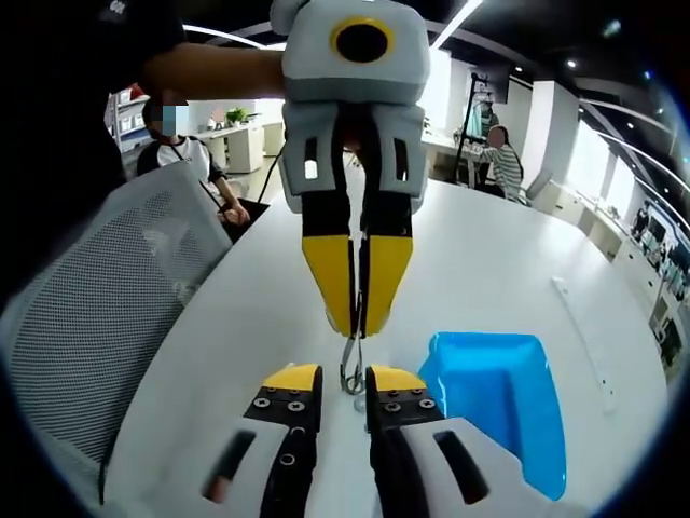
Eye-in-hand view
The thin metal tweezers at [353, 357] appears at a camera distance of 20 centimeters.
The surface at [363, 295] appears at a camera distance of 10 centimeters.
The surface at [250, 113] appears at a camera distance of 312 centimeters.
